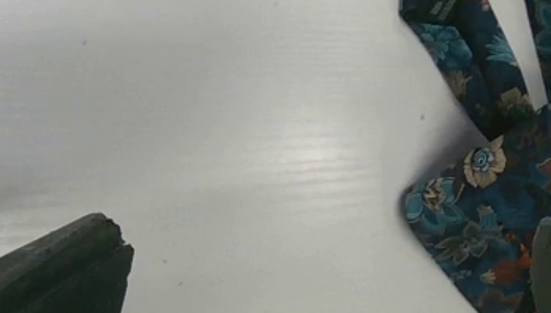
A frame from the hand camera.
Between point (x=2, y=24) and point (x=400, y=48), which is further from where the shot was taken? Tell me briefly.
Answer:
Point (x=400, y=48), it's more distant.
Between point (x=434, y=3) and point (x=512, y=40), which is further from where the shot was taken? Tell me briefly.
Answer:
Point (x=512, y=40), it's more distant.
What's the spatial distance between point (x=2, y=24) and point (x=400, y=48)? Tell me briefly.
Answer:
Close to 15.3 cm.
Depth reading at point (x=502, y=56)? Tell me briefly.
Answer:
About 29.1 cm from the camera.
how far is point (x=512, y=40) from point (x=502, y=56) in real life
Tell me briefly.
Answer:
I get 3.3 cm.
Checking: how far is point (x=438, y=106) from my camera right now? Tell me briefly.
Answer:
30.3 cm, roughly.
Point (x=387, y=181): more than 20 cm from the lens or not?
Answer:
yep
